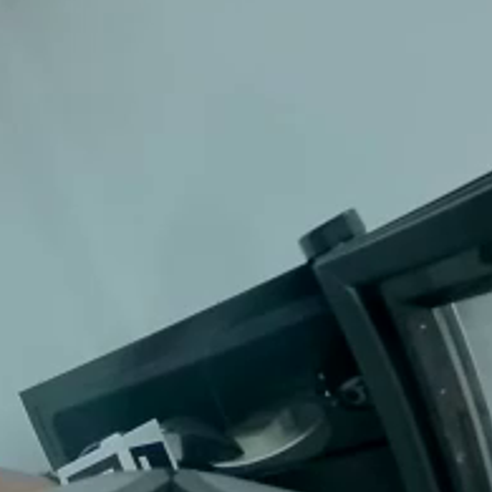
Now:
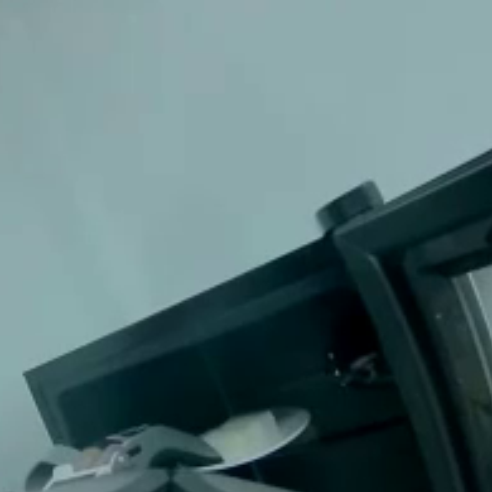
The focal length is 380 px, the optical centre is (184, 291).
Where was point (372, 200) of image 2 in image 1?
[354, 229]
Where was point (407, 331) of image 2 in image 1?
[387, 362]
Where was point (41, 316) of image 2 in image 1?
[40, 332]
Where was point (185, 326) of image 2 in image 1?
[175, 350]
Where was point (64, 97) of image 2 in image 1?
[61, 113]
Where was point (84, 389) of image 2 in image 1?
[78, 410]
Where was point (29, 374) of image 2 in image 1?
[24, 394]
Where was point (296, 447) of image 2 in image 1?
[292, 459]
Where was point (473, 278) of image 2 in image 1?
[455, 309]
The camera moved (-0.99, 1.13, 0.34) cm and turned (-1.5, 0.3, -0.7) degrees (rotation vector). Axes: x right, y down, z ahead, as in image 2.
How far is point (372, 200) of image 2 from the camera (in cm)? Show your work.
Match in image 1: (354, 229)
Lens distortion: too large to triangulate
Depth by eye ≈ 18.3 cm
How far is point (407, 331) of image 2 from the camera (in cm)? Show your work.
Match in image 1: (387, 362)
Lens distortion: too large to triangulate
Depth by eye ≈ 16.2 cm
